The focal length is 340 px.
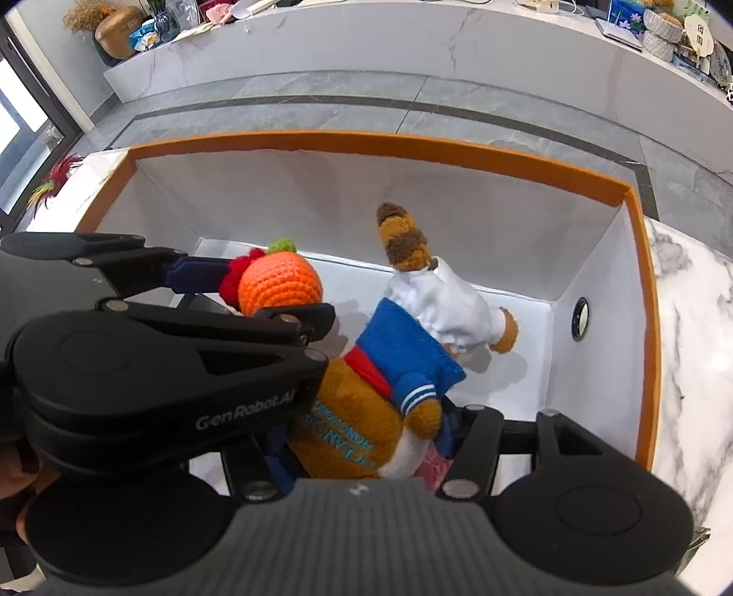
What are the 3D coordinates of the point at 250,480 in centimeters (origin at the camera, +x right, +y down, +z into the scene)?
(-2.2, 3.5, 5.8)

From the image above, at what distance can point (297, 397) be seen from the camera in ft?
0.322

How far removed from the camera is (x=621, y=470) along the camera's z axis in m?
0.050

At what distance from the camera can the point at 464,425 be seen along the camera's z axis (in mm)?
96

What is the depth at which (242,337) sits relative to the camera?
100 millimetres

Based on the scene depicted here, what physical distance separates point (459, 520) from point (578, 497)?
0.080 feet

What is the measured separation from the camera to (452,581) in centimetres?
3.3

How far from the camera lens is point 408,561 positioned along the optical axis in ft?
0.123

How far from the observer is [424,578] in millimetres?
34

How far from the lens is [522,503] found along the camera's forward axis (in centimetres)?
4.8

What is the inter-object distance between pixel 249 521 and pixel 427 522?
2.9 centimetres

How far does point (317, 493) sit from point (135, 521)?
3.4cm

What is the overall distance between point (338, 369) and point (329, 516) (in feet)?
0.257

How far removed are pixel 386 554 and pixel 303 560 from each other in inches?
0.47

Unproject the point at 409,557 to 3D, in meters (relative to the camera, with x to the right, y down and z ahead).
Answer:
(0.006, 0.036, 0.038)

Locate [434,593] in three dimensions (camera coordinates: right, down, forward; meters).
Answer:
(0.009, 0.037, 0.031)

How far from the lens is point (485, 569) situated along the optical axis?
34mm
